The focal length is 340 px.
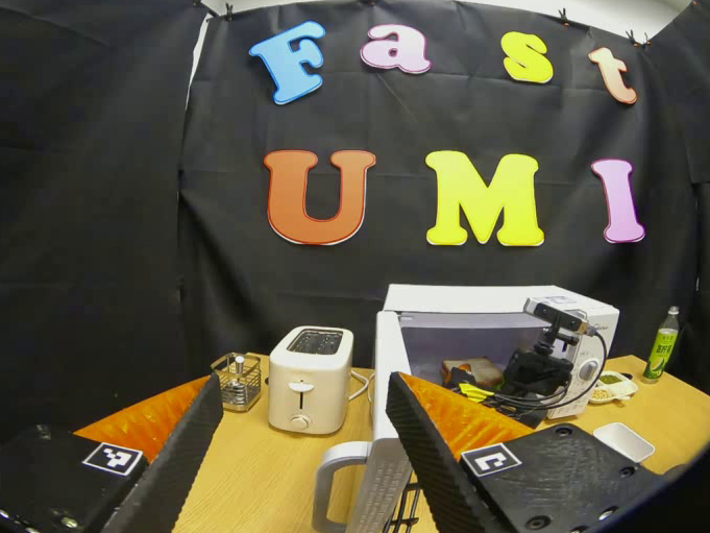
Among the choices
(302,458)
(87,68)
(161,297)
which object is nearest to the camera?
(302,458)

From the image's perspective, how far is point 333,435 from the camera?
48.2 cm

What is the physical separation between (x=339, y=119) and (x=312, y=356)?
2.457 ft

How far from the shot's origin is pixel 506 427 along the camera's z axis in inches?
3.81

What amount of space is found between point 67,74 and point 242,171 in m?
0.60

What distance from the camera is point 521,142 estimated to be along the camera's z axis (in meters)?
0.84

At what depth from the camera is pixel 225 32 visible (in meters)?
0.84

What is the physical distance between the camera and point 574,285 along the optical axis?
80.4 cm

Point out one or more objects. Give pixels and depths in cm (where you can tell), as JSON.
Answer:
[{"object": "white microwave", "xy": [485, 306]}, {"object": "green bottle", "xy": [660, 342]}, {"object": "small wire basket", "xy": [240, 380]}, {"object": "handle", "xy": [323, 488]}, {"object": "white toaster", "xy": [309, 377], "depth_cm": 45.6}]

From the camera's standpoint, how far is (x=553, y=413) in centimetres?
47.6

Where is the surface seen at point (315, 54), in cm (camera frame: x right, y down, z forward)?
(-10.6, -76.2, 85.8)

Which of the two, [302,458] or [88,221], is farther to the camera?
[88,221]

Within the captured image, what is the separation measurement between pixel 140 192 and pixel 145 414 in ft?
2.73

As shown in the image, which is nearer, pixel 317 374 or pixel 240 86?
pixel 317 374

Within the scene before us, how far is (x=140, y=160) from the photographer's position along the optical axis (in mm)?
699

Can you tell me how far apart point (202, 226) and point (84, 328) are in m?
0.46

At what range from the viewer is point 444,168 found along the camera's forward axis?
0.88 meters

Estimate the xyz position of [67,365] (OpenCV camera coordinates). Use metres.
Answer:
(-0.661, 0.296, 0.538)
